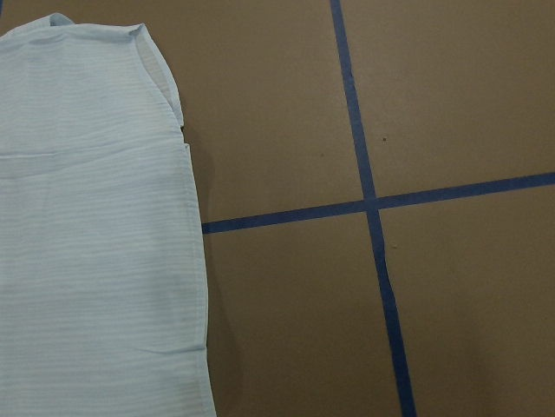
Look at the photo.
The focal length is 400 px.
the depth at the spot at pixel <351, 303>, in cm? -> 30.3 centimeters
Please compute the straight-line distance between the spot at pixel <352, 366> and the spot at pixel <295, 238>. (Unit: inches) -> 4.1 inches
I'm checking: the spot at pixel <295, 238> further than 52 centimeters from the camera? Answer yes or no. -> No
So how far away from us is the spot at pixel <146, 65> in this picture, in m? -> 0.418 meters
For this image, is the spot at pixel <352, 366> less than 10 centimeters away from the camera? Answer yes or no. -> No
